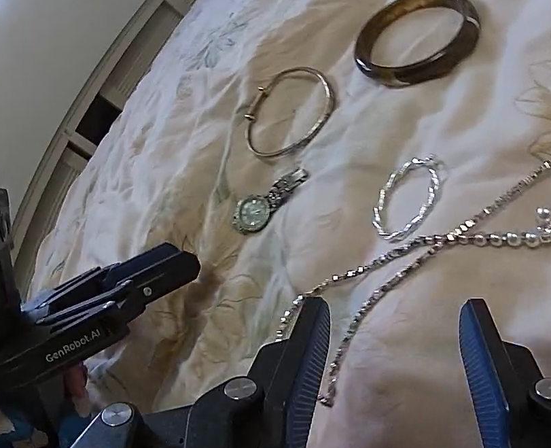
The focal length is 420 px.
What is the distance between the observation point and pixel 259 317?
0.211 meters

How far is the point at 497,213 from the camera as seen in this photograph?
0.133 metres

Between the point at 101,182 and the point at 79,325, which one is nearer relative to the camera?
the point at 79,325

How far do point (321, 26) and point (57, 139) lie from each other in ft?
4.351

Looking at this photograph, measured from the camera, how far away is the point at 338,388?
155 millimetres

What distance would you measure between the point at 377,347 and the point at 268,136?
0.593 feet

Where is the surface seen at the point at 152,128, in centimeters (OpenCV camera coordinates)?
(-17.2, -12.3, 54.5)

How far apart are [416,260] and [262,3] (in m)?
0.381

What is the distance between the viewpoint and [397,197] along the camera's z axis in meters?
0.179

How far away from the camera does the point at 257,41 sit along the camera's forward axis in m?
0.373

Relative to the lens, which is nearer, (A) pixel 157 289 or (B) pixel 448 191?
(B) pixel 448 191

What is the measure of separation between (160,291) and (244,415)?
0.181 meters

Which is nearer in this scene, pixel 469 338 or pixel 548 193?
pixel 469 338

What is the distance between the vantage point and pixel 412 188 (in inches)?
6.83

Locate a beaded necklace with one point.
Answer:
[450,241]

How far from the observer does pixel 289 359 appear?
0.310 feet

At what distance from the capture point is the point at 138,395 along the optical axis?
10.42 inches

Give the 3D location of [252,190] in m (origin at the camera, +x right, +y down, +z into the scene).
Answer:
(-0.016, -0.022, 0.280)
